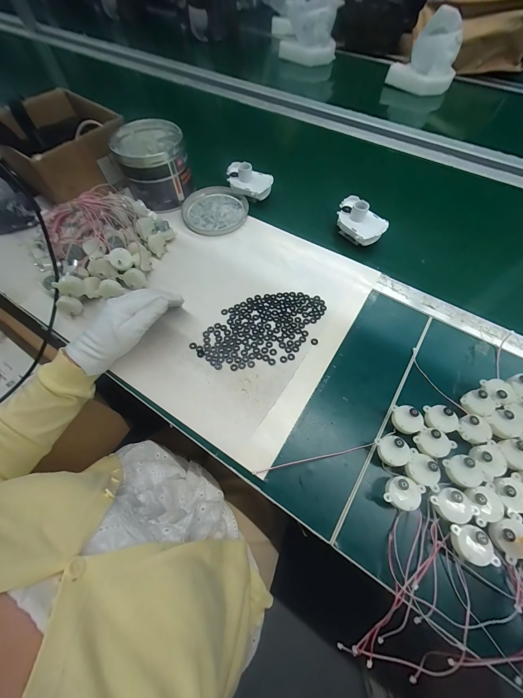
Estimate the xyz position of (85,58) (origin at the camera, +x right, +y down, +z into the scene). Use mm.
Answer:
(-624, -1030, 918)

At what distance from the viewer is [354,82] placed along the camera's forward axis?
1.013m

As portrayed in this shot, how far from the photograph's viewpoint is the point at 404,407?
0.317 meters

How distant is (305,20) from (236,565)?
54.78 inches

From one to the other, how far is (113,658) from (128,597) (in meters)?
0.033

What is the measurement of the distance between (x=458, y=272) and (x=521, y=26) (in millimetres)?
649

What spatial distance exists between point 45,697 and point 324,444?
0.274 m

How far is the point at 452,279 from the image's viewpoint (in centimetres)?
79.4

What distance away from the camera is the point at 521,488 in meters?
0.272

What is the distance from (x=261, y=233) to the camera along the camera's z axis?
47.2 cm

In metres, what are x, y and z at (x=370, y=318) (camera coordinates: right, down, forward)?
(0.170, -0.048, 0.404)

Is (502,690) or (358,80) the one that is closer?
(502,690)

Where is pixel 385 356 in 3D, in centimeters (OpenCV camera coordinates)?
(18.0, 1.2, 37.6)

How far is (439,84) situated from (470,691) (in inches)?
59.93

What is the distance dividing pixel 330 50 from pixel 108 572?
1.370m

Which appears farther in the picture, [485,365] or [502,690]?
[502,690]

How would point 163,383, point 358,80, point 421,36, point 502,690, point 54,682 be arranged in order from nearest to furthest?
point 54,682
point 163,383
point 502,690
point 421,36
point 358,80

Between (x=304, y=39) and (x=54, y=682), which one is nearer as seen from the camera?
(x=54, y=682)

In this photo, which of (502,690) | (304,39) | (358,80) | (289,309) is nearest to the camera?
(289,309)

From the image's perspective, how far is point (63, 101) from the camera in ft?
1.661

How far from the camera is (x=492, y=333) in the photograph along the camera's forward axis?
388mm

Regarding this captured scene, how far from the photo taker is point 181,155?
1.533 feet

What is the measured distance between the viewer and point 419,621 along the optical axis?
0.250 m
